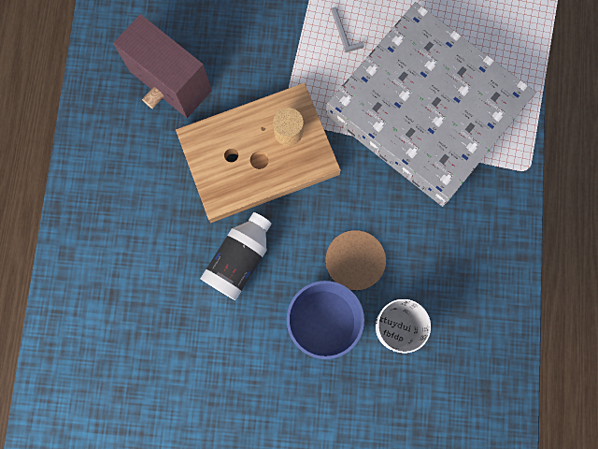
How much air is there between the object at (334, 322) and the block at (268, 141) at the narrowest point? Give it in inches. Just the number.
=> 5.5
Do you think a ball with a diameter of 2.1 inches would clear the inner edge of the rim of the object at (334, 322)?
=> Yes
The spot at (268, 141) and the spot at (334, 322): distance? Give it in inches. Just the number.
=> 10.6
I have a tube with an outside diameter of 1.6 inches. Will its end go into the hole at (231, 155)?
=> No
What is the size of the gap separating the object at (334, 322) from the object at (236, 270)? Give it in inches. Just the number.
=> 2.7
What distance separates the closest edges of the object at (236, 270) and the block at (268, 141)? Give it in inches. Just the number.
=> 0.5
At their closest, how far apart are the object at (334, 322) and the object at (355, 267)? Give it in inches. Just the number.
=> 0.3
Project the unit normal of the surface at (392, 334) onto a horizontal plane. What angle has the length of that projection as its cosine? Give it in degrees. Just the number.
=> 90
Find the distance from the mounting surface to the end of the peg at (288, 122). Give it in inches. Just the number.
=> 1.7
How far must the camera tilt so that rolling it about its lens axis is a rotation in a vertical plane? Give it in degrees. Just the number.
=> 79
